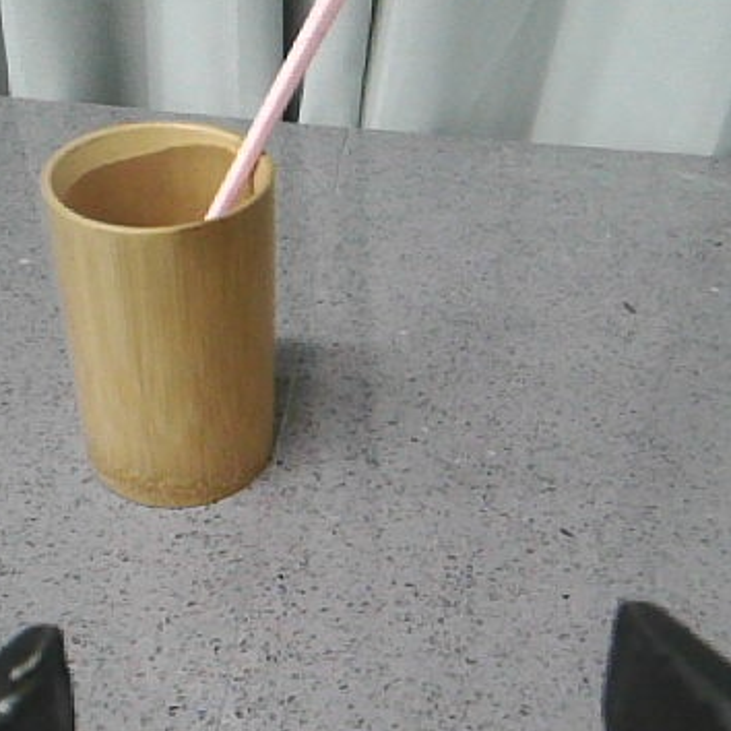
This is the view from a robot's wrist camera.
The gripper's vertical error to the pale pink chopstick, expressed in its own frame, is 6 cm up.
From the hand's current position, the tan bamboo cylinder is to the left.
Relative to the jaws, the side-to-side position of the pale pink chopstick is 2 cm to the left.
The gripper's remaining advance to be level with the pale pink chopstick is 27 cm.
